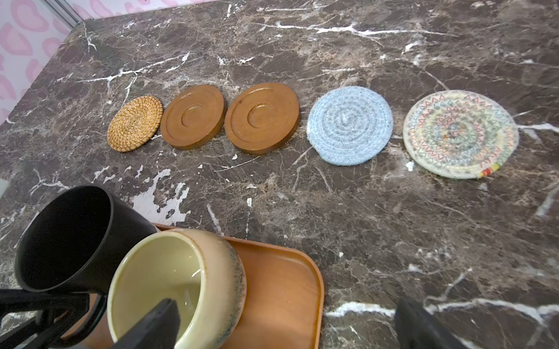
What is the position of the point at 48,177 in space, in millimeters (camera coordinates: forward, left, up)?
(418, 398, -5)

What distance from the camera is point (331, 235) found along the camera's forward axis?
0.826ft

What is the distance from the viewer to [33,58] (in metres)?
0.629

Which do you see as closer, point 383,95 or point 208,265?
point 208,265

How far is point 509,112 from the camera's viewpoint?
0.253 meters

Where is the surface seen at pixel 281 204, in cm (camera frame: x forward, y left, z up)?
(28.2, -0.2, -3.3)

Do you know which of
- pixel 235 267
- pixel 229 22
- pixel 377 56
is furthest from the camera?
pixel 229 22

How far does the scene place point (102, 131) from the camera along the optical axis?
429mm

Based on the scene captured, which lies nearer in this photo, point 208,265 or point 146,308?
point 208,265

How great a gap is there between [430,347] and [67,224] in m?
0.309

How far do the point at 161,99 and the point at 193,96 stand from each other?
7.5 centimetres

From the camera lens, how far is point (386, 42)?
33.9 cm

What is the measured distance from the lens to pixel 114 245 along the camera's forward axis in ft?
0.670

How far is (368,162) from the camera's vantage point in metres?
0.273

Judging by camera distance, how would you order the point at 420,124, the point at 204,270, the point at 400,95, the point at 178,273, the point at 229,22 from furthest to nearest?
the point at 229,22, the point at 400,95, the point at 420,124, the point at 178,273, the point at 204,270

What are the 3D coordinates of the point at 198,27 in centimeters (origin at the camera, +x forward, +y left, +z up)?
(48.6, 16.4, 28.0)

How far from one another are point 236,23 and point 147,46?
0.202 meters

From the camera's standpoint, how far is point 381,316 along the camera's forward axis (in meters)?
0.212

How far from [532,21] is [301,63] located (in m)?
0.293

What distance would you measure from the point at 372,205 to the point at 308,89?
181 mm

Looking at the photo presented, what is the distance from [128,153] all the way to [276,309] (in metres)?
0.326

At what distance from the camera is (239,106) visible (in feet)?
1.150

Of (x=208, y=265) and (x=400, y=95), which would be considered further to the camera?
(x=400, y=95)
